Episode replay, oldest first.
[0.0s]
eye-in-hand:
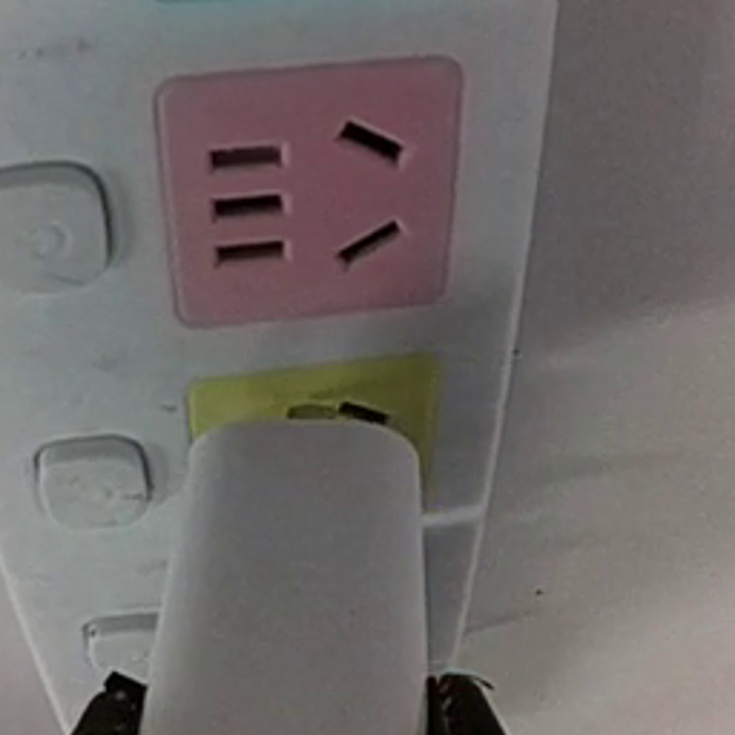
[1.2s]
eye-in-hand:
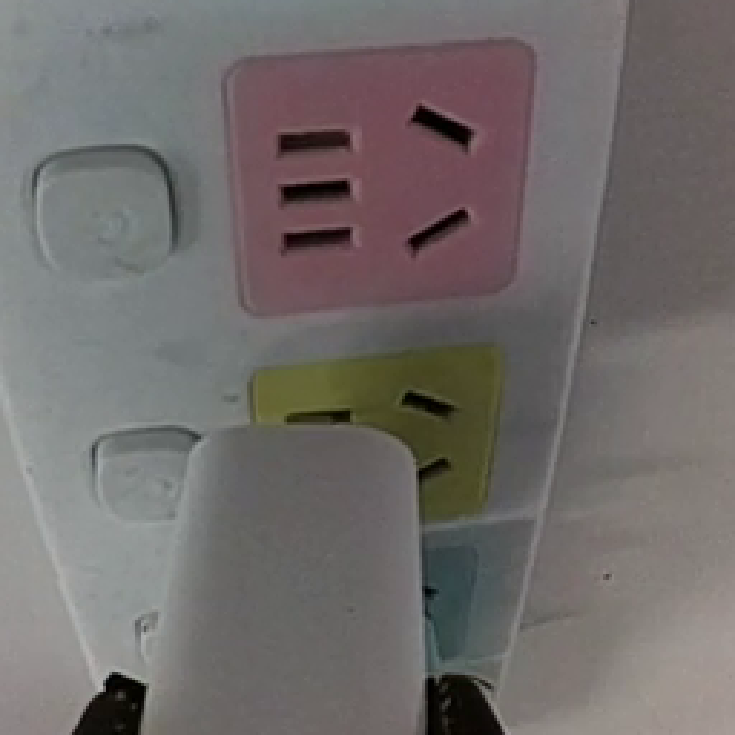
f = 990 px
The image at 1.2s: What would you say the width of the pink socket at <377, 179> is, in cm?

3.3 centimeters

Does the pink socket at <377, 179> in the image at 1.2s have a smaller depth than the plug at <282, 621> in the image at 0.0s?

No

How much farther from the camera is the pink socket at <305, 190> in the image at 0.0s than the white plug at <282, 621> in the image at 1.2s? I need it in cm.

2.5 centimeters

